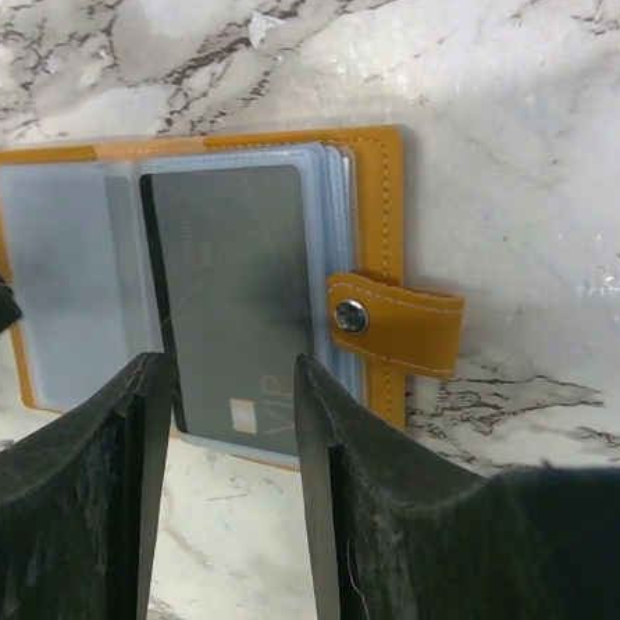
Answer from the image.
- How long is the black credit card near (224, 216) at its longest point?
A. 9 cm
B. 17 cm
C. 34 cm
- A
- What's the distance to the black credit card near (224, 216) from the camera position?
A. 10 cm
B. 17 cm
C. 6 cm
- B
